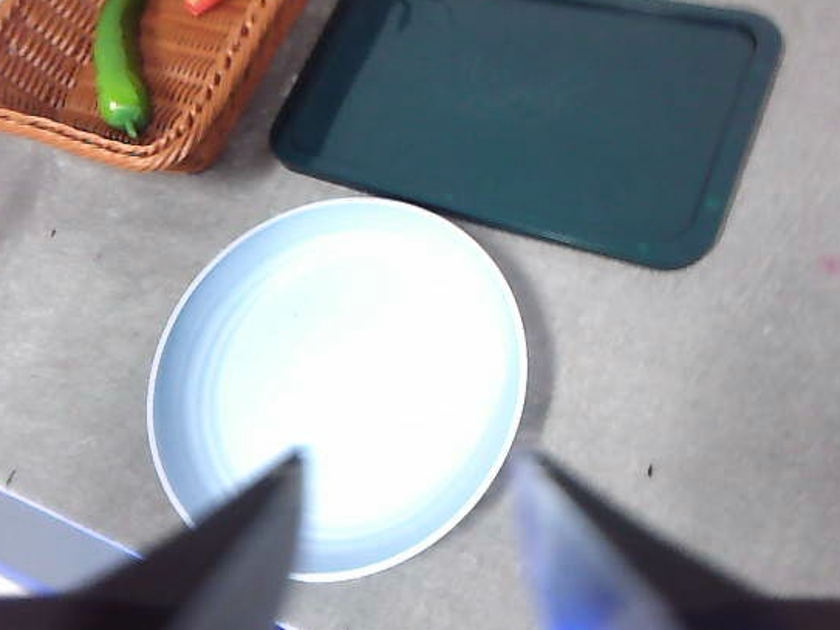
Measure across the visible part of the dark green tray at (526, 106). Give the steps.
Actual span ≈ 27.1 cm
Edges: (318, 40), (749, 152)
Span in pixels = sqrt((749 - 318)^2 + (152 - 40)^2) = 445 px
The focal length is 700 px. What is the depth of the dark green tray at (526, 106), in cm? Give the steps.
Depth = focal length * actual span / span in pixels = 700 * 27.1 / 445 = 42.6 cm
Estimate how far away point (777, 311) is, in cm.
33.3
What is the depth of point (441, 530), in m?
0.325
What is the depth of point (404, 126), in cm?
41.7
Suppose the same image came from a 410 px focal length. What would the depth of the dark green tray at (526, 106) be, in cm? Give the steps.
Depth = focal length * actual span / span in pixels = 410 * 27.1 / 445 = 25.0 cm
